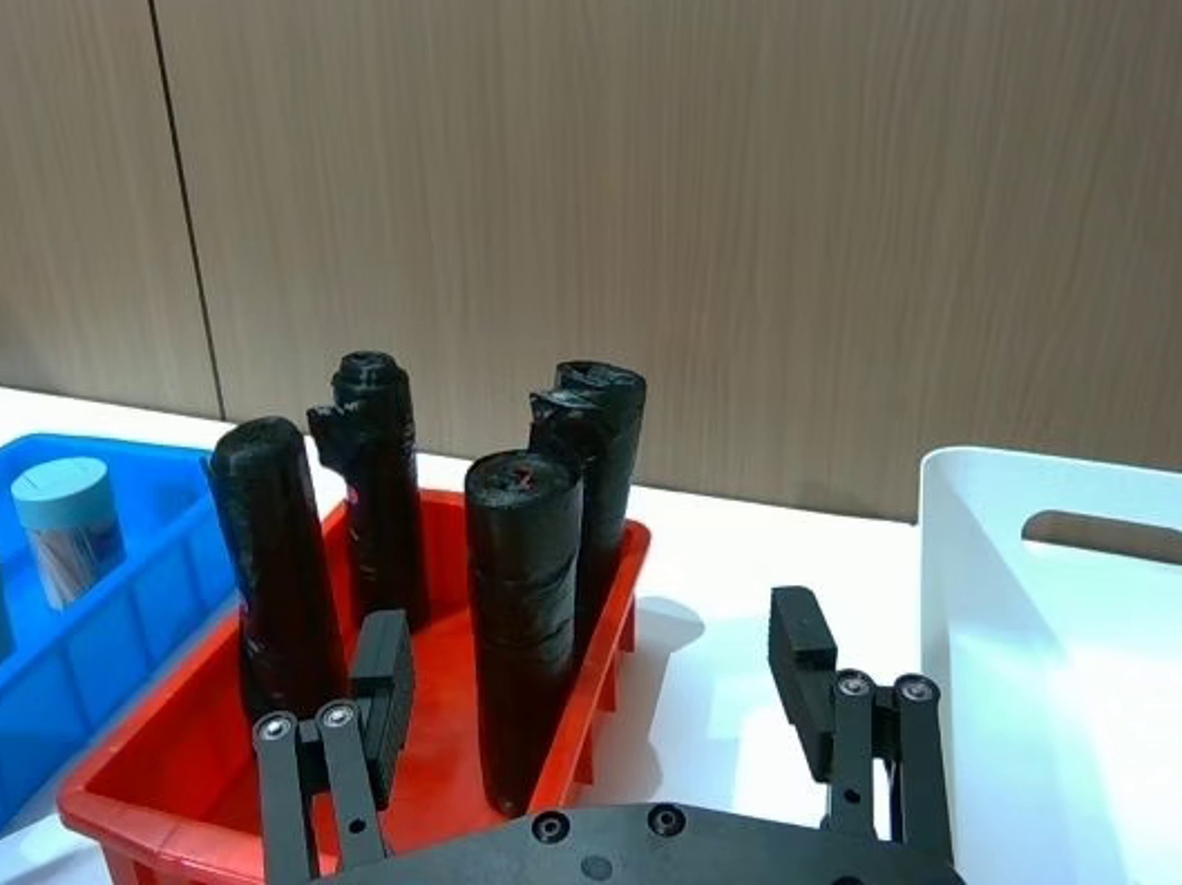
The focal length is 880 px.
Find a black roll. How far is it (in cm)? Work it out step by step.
Pixel: (293, 667)
Opposite edges: (235, 575), (325, 561)
Span in pixels = sqrt((325 - 235)**2 + (575 - 561)**2) = 91 px
Real span ~ 3.8 cm
Depth = focal length * real span / span in pixels = 880 * 3.8 / 91 = 36.7 cm
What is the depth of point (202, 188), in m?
0.690
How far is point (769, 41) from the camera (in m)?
0.527
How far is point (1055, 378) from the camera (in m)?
0.544
